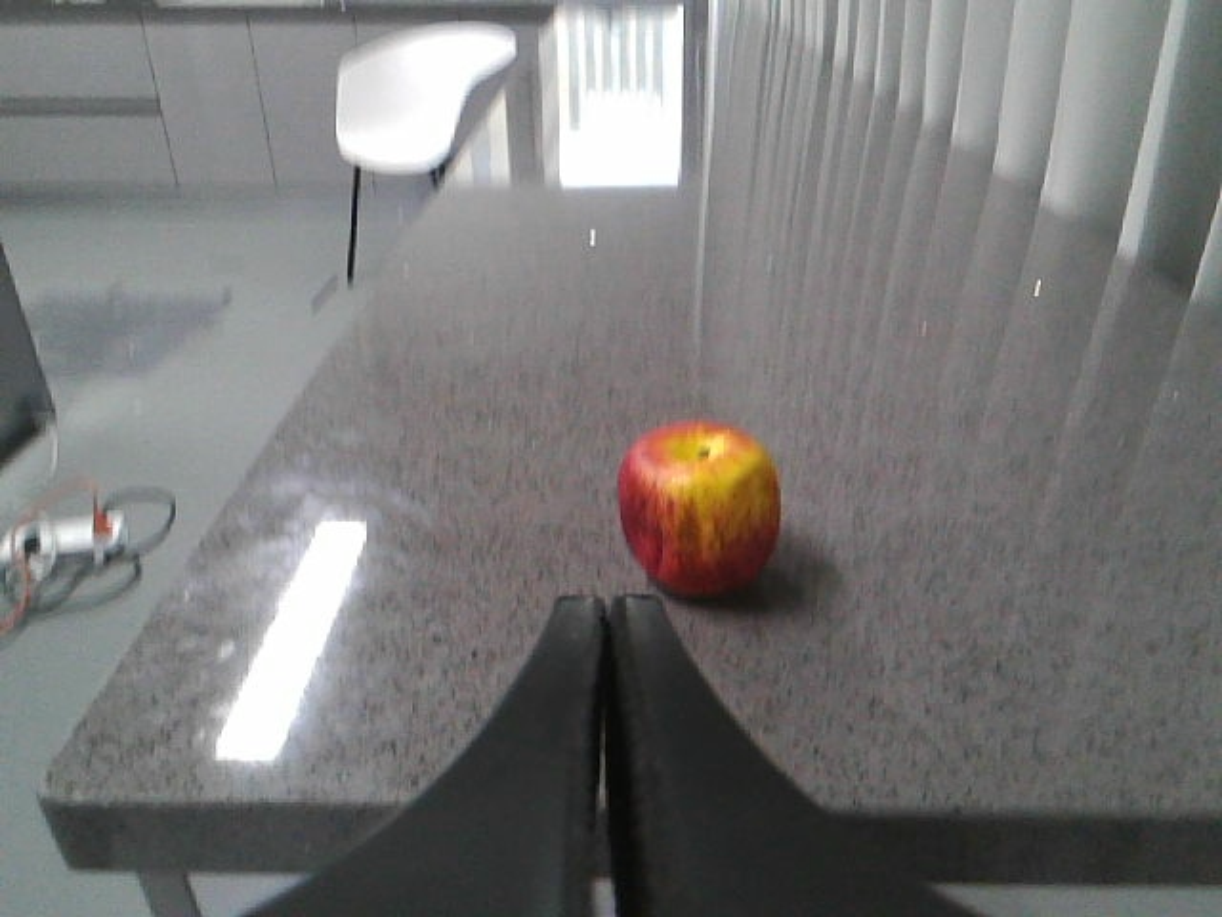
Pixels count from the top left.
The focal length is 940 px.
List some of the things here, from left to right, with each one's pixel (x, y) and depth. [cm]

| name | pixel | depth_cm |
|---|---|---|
| white cable connector | [42, 541] | 186.3 |
| red and yellow apple | [701, 503] | 39.1 |

